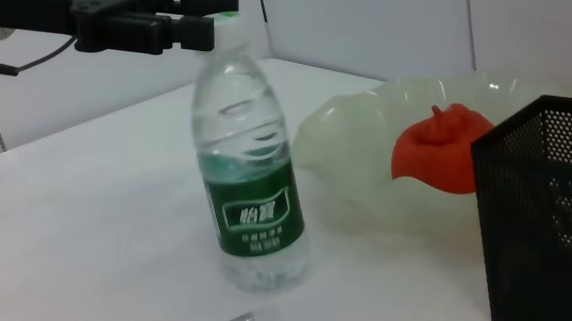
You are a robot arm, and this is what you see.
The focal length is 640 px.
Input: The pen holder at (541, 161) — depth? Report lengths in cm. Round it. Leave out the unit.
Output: 29
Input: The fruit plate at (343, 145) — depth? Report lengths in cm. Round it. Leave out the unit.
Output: 55
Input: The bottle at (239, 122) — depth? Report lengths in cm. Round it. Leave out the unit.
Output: 39
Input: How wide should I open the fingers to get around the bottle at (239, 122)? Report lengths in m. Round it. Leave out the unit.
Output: 0.06
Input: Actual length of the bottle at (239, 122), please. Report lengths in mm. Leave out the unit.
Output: 180
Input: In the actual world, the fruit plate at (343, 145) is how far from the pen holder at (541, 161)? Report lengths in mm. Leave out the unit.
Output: 267
